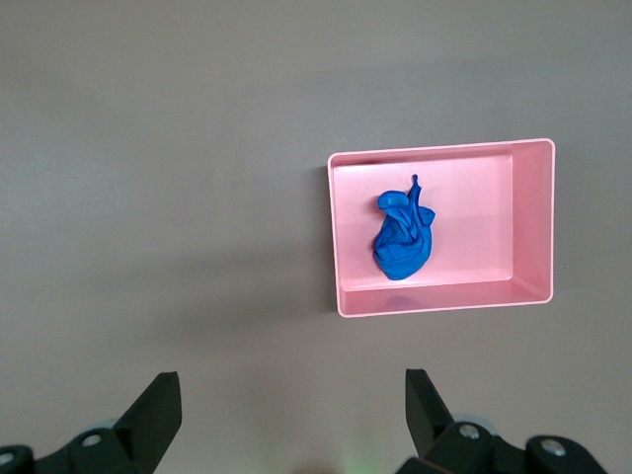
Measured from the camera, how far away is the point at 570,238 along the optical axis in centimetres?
65.1

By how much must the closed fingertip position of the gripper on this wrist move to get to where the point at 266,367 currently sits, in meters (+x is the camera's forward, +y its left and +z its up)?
(0.527, 0.084, -0.174)

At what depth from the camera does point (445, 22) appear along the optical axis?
0.60m

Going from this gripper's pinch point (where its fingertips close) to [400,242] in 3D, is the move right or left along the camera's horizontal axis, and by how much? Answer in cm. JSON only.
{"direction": "right", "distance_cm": 14.2}

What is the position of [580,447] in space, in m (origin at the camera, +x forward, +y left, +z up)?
(0.097, -0.067, -0.053)

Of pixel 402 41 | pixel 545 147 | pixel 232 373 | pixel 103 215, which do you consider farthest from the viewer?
pixel 232 373

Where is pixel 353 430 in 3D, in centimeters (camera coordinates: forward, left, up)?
(70.9, -6.5, -35.7)

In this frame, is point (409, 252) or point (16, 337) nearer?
point (409, 252)

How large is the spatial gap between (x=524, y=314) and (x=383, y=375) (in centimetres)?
27.3

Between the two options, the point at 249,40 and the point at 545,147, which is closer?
the point at 545,147

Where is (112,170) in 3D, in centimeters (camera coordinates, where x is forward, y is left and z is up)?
(63.8, 34.7, 11.5)

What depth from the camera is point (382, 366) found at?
69.0cm

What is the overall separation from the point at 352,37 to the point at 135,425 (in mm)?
628

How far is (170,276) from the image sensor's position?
0.67m

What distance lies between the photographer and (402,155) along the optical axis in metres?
0.59

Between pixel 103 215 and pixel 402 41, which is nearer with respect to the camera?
pixel 402 41

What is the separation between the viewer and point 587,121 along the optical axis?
2.041 ft

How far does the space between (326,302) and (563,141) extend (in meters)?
0.48

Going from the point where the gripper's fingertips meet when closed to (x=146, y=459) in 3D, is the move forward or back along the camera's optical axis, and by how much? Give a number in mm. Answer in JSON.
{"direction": "back", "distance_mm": 43}

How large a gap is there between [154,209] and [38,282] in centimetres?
25.2

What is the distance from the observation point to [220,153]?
63.3cm

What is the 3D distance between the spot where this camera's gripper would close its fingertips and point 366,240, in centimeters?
50.2

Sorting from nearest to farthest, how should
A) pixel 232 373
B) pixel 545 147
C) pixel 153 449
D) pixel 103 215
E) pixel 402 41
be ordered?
pixel 153 449, pixel 545 147, pixel 402 41, pixel 103 215, pixel 232 373

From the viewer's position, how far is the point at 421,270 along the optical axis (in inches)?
26.06

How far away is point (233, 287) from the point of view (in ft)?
2.19

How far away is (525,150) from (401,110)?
204mm

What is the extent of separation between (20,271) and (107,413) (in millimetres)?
302
